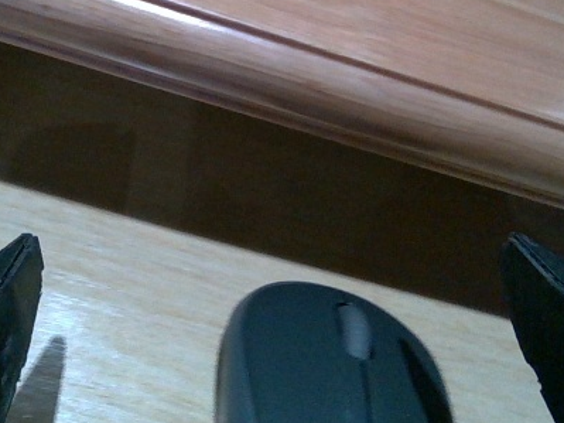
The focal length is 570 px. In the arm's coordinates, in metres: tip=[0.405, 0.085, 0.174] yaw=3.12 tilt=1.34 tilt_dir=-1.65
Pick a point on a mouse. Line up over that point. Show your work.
Mouse: pixel (332, 379)
Where the gripper would land: (183, 402)
Error right in the picture: about 0.029 m
Error up in the picture: about -0.003 m
Picture right, in the arm's axes = (cos(yaw), sin(yaw)) = (cos(3.12), sin(3.12)) = (-1.000, 0.022)
Picture up, in the arm's axes = (-sin(yaw), cos(yaw)) = (-0.022, -1.000)
Move = error right * picture right + error up * picture up = 0.029 * (-1.000, 0.022) + (-0.003) * (-0.022, -1.000) = (-0.029, 0.004) m
New position = tip + move = (0.405, 0.085) + (-0.029, 0.004) = (0.376, 0.089) m
Length of the move = sqrt((-0.029)^2 + 0.004^2) = 0.029 m
Lined up already (within 0.02 m)? 0.029 >= 0.02, so no
